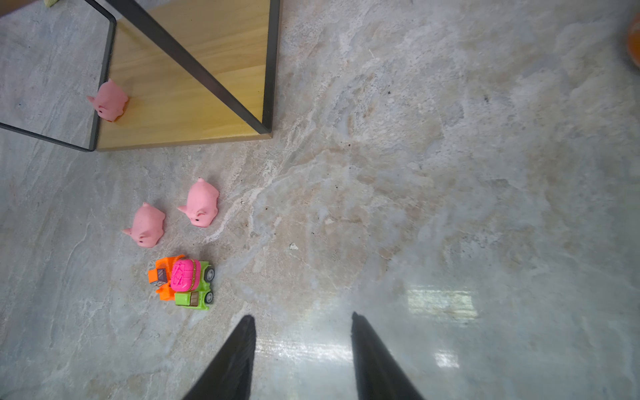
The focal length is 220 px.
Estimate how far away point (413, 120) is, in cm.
20.4
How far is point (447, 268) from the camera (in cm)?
18.0
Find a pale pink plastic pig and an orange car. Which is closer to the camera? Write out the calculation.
Pale pink plastic pig: pixel (110, 100), depth ≈ 29.8 cm
Orange car: pixel (161, 272), depth ≈ 23.6 cm
Compare the depths: 23.6 < 29.8
Closer: orange car
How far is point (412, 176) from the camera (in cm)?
19.8
